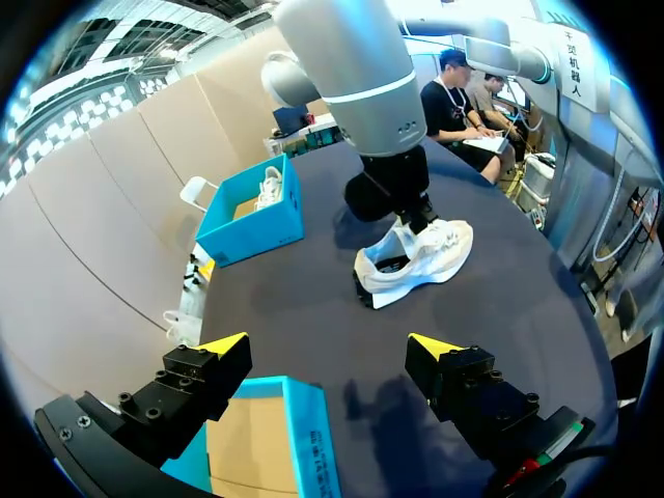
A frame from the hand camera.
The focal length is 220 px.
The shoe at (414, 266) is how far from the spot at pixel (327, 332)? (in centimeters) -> 21.3
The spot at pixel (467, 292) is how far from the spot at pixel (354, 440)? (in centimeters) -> 35.5
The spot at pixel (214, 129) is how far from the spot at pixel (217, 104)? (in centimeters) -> 33.3
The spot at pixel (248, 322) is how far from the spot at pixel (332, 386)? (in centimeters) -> 26.1
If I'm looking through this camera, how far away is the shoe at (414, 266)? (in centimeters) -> 36.8
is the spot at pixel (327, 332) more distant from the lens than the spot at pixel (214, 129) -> No
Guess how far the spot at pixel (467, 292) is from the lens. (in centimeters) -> 38.2
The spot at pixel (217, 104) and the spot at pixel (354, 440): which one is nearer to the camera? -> spot at pixel (354, 440)
